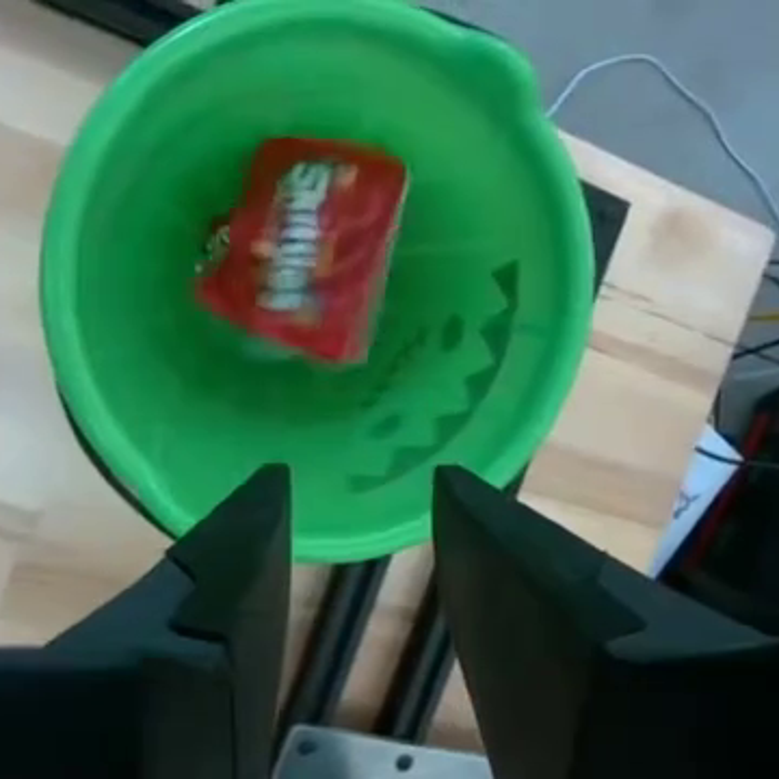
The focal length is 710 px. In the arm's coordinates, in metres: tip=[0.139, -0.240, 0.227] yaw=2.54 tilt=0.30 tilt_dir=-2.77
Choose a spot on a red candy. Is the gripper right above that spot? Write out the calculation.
Red candy: pixel (295, 280)
Spot straight below the gripper: (254, 372)
Offset right in the picture ≈ 0.012 m
Offset up in the picture ≈ 0.041 m
Picture right, in the arm's axes = (cos(yaw), sin(yaw)) = (cos(2.54), sin(2.54)) = (-0.824, 0.566)
Picture up, in the arm's axes = (-sin(yaw), cos(yaw)) = (-0.566, -0.824)
Move = offset right * picture right + offset up * picture up = 0.012 * (-0.824, 0.566) + 0.041 * (-0.566, -0.824) = (-0.033, -0.027) m
New position = tip + move = (0.139, -0.240) + (-0.033, -0.027) = (0.106, -0.267) m
Distance to move = sqrt((-0.033)^2 + (-0.027)^2) = 0.043 m
Lined up (within 0.02 m)? 0.043 >= 0.02, so no
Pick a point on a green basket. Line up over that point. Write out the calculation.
Green basket: pixel (319, 68)
Spot straight below the gripper: (254, 372)
Offset right in the picture ≈ 0.012 m
Offset up in the picture ≈ 0.106 m
Picture right, in the arm's axes = (cos(yaw), sin(yaw)) = (cos(2.54), sin(2.54)) = (-0.824, 0.566)
Picture up, in the arm's axes = (-sin(yaw), cos(yaw)) = (-0.566, -0.824)
Move = offset right * picture right + offset up * picture up = 0.012 * (-0.824, 0.566) + 0.106 * (-0.566, -0.824) = (-0.070, -0.081) m
New position = tip + move = (0.139, -0.240) + (-0.070, -0.081) = (0.069, -0.321) m
Distance to move = sqrt((-0.070)^2 + (-0.081)^2) = 0.107 m
Lined up before the move (within 0.02 m)? 0.107 >= 0.02, so no
